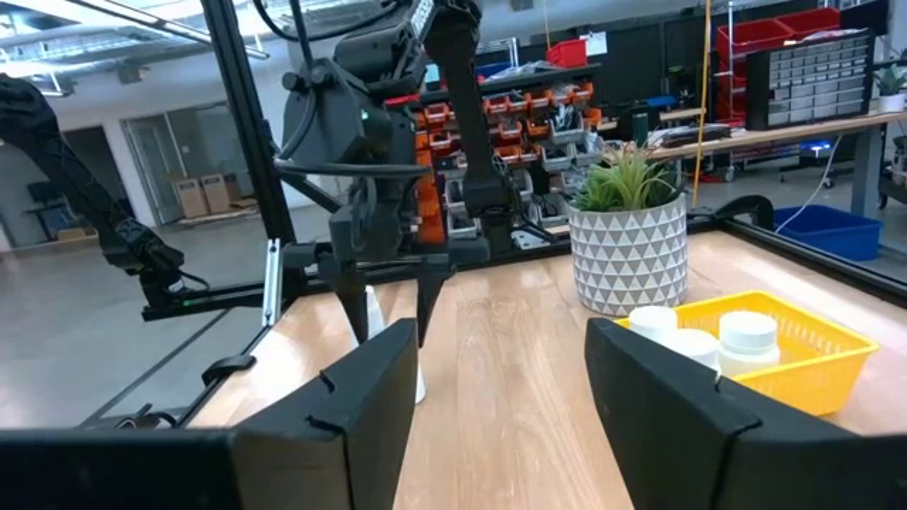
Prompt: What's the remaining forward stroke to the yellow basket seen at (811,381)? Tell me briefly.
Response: Estimated 6.5 inches.

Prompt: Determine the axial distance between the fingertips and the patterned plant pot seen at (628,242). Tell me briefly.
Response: 14.8 inches ahead.

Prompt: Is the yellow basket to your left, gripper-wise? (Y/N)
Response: N

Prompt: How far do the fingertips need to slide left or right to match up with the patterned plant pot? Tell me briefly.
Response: Just about 6.8 inches right.

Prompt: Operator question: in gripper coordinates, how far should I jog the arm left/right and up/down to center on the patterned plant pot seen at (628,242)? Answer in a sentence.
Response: It's 6.8 inches right and 4.1 inches down.

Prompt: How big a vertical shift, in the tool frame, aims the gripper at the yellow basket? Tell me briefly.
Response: Just 5.3 inches down.

